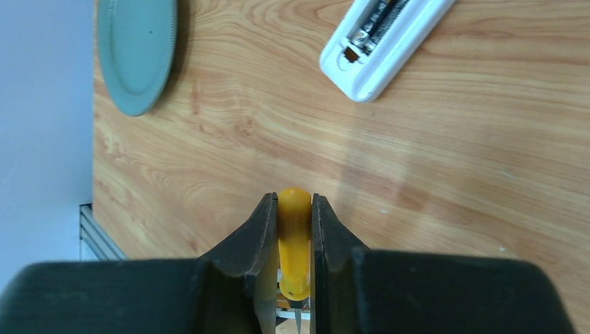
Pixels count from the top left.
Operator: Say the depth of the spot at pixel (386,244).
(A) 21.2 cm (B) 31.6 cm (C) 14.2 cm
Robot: (A)
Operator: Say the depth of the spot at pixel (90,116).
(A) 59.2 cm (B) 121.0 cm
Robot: (A)
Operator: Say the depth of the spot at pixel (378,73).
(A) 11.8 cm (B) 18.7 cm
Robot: (B)
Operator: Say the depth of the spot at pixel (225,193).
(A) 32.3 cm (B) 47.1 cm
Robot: (A)
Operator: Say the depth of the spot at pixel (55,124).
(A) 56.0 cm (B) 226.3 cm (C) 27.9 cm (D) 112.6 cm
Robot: (A)
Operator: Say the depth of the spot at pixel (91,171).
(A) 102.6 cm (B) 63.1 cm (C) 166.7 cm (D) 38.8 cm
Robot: (B)
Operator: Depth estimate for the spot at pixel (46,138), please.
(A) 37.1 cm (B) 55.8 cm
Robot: (B)
